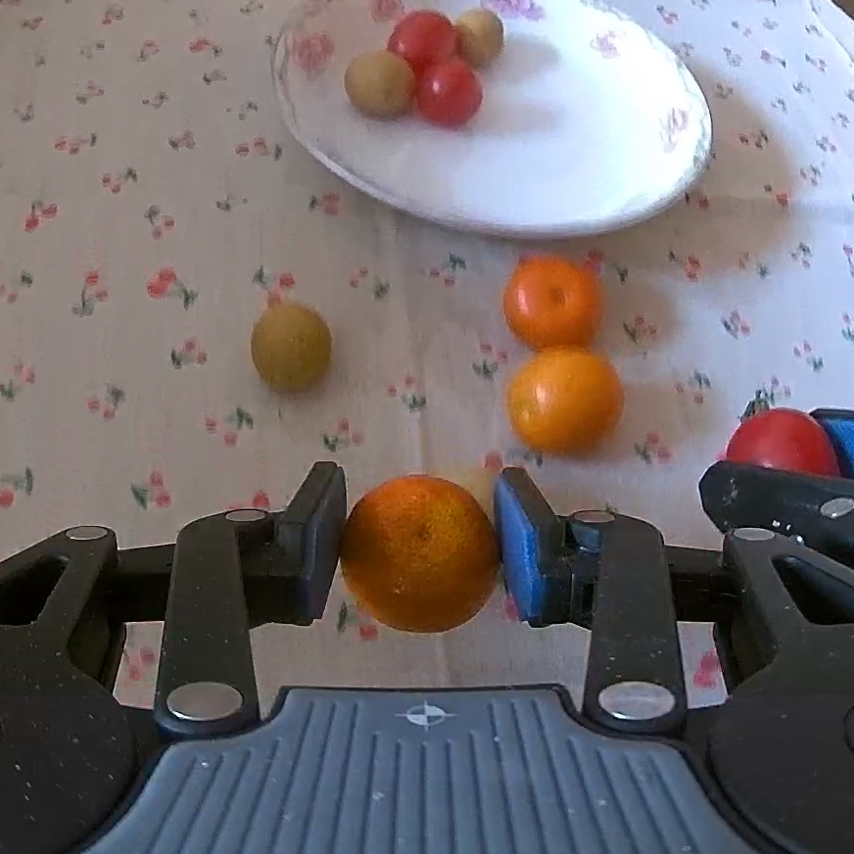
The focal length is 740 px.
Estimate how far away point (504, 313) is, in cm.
24.8
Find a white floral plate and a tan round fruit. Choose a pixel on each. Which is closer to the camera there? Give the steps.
White floral plate: at (587, 137), depth ≈ 31.4 cm
Tan round fruit: at (288, 336), depth ≈ 22.1 cm
Compare the depths: 22.1 < 31.4
Closer: tan round fruit
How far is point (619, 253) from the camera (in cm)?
28.1
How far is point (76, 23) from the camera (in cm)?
34.1
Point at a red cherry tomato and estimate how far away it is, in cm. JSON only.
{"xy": [778, 438], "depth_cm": 16.2}
